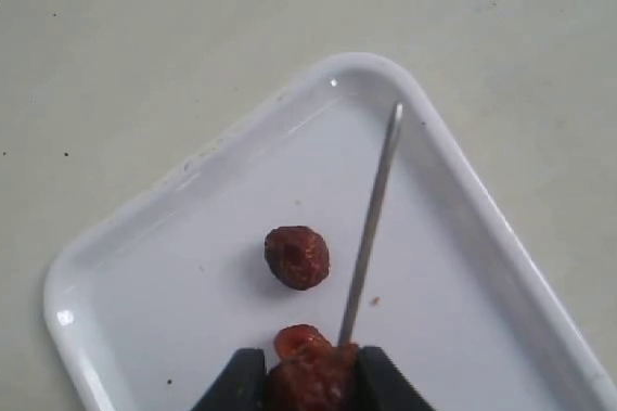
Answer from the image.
> In the real world, how wide is the wrinkled reddish-brown date @ 297,255?
Somewhere near 0.025 m.
> Range to the wrinkled reddish-brown date @ 297,255?
Maybe 0.201 m.
